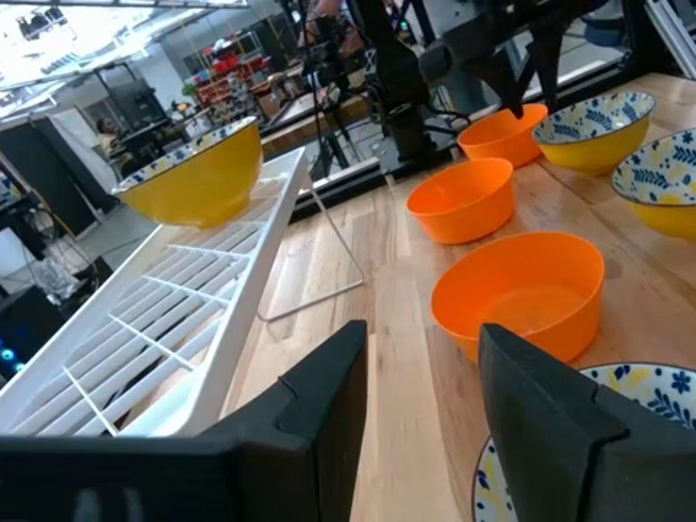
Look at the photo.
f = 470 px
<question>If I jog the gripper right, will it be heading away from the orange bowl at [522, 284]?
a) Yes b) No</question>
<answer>b)</answer>
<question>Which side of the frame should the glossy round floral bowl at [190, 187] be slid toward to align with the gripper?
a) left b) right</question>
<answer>b)</answer>
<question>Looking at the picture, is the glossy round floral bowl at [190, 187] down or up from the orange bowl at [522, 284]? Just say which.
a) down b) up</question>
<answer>b)</answer>
